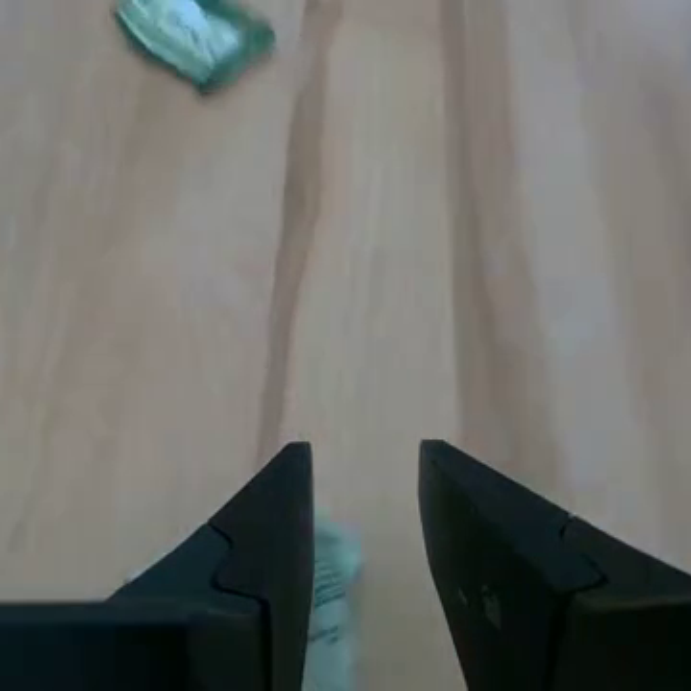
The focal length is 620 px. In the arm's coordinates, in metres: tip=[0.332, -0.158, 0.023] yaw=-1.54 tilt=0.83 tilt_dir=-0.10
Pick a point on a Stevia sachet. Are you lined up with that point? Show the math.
Stevia sachet: pixel (333, 574)
Spot straight below the gripper: (331, 503)
Offset right in the picture: about 0.000 m
Offset up in the picture: about -0.015 m
Picture right, in the arm's axes = (cos(yaw), sin(yaw)) = (cos(-1.54), sin(-1.54)) = (0.031, -1.000)
Picture up, in the arm's axes = (-sin(yaw), cos(yaw)) = (1.000, 0.031)
Move = offset right * picture right + offset up * picture up = 0.000 * (0.031, -1.000) + (-0.015) * (1.000, 0.031) = (-0.015, 0.000) m
Goal = tip + move = (0.332, -0.158) + (-0.015, 0.000) = (0.317, -0.158) m
Length of the move = sqrt((-0.015)^2 + 0.000^2) = 0.015 m
Lined up (within 0.02 m)? 0.015 < 0.02, so yes
